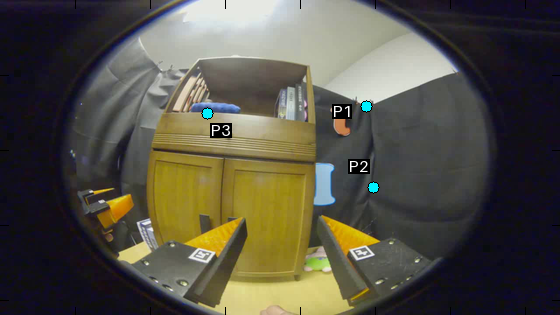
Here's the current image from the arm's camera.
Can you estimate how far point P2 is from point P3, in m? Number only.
1.129
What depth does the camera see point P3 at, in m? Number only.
0.388
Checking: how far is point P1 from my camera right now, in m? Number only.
1.189
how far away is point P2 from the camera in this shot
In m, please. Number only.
0.874
